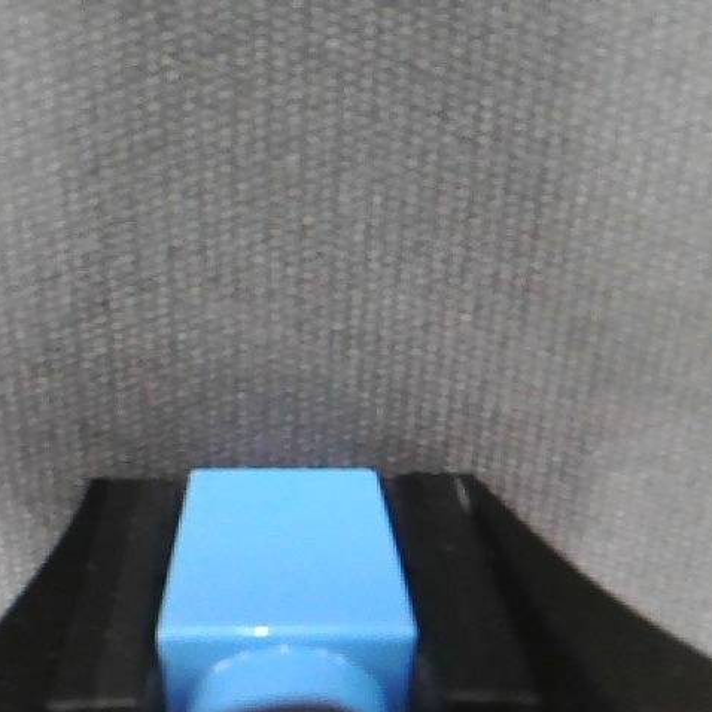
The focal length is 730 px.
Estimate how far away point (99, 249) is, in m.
0.109
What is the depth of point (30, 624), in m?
0.080
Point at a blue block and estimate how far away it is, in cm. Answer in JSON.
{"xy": [288, 609], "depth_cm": 7.9}
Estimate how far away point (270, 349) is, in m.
0.113
